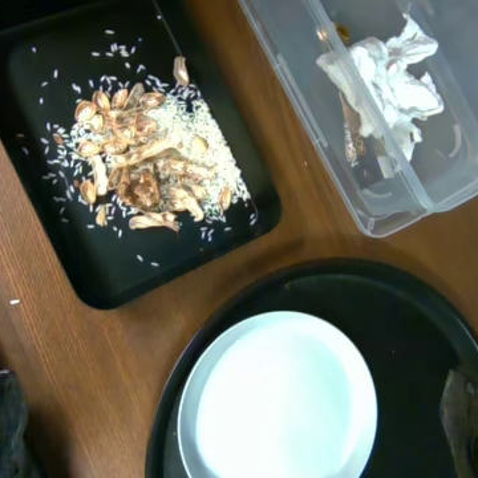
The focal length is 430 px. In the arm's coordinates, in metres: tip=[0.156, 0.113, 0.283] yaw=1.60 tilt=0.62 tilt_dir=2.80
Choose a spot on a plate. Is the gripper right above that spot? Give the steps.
Plate: pixel (279, 402)
Where the gripper would land: (150, 315)
Error right in the picture ~ 0.119 m
Error up in the picture ~ -0.080 m
Picture right, in the arm's axes = (cos(yaw), sin(yaw)) = (cos(1.60), sin(1.60)) = (-0.029, 1.000)
Picture up, in the arm's axes = (-sin(yaw), cos(yaw)) = (-1.000, -0.029)
Move = error right * picture right + error up * picture up = 0.119 * (-0.029, 1.000) + (-0.080) * (-1.000, -0.029) = (0.077, 0.121) m
Target = tip + move = (0.156, 0.113) + (0.077, 0.121) = (0.233, 0.234) m
Distance to move = sqrt(0.077**2 + 0.121**2) = 0.143 m
Lined up (within 0.02 m)? 0.143 >= 0.02, so no
